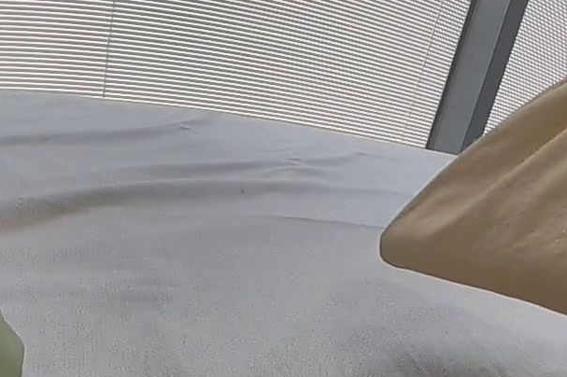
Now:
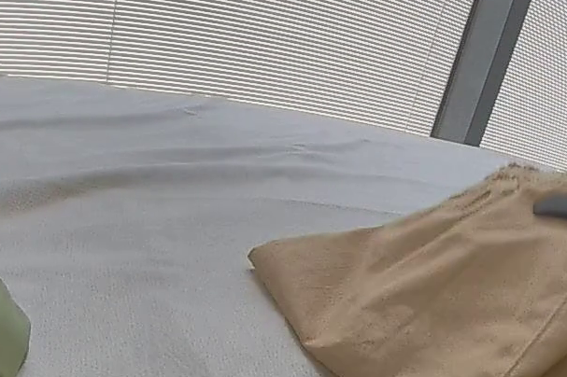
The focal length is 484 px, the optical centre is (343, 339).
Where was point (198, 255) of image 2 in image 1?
[193, 274]
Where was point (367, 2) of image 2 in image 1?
[362, 14]
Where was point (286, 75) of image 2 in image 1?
[281, 88]
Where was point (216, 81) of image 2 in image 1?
[211, 95]
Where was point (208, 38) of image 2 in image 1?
[204, 52]
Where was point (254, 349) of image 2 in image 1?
[249, 370]
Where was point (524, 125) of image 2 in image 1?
hidden
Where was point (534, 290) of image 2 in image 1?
moved
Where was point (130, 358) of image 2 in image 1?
out of view
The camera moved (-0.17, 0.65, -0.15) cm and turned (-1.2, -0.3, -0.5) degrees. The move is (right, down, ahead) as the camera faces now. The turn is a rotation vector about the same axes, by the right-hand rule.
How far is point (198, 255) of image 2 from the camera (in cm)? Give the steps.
Same point in image 1: (193, 274)
Lens distortion: small
With the camera's turn undone = (193, 274) rotated by (1.2, 0.3, 0.5) degrees = (196, 262)
Disparity in y = 262 - 255 = 7 px, too small to triangulate
Depth by eye: about 37.6 cm
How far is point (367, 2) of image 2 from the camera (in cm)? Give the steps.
Same point in image 1: (362, 14)
Lens distortion: too large to triangulate
Depth by eye: about 114.0 cm
